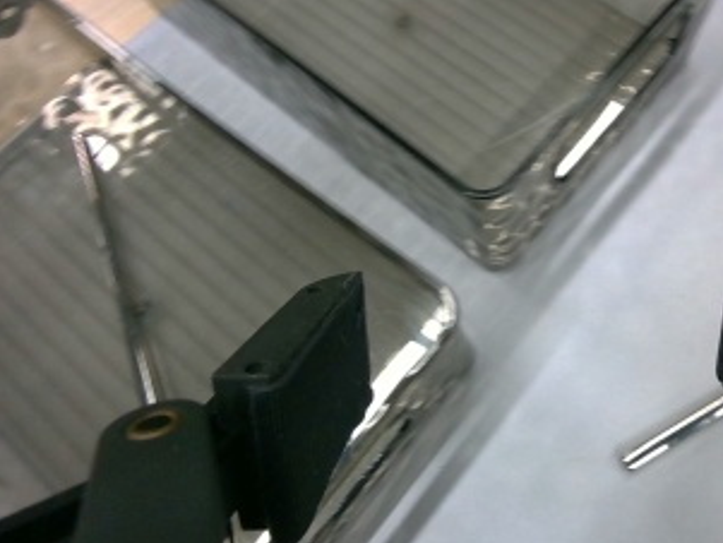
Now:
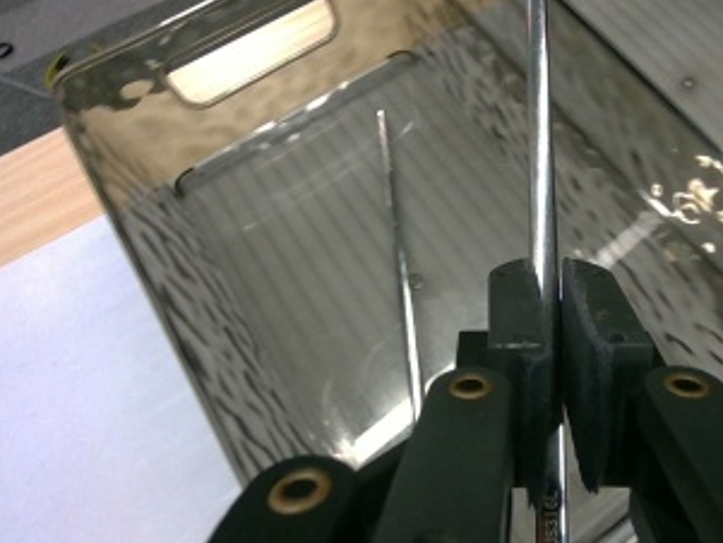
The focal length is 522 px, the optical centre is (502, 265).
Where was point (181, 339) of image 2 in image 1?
out of view
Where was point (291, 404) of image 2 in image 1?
[24, 478]
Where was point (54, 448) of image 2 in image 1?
out of view
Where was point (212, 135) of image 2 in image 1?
out of view
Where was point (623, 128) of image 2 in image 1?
[294, 90]
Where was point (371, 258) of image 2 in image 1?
[93, 296]
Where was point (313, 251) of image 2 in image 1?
[27, 306]
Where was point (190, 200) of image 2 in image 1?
out of view
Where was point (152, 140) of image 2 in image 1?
out of view
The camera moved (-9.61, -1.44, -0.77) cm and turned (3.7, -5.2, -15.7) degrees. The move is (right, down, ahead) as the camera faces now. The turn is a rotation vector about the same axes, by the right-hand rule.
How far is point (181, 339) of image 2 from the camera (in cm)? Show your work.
Match in image 1: out of view, so can't triangulate
Depth: about 16.6 cm
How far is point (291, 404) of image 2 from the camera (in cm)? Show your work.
Match in image 1: (24, 478)
Lens distortion: small
Without the rotation = (24, 478) rotated by (-3.7, 5.2, 15.7) degrees = (56, 375)
Shift in x = 56 - 291 = -235 px
Pixels from centre = 56 - 502 = -446 px
Depth = (focal length * move right - pixels from centre * move ahead) / shift = (522 * (-9.61) - (-446) * (-0.77)) / (-235) = (-5016.42 - 343.42) / (-235) = -5359.84 / (-235) = 22.8 cm
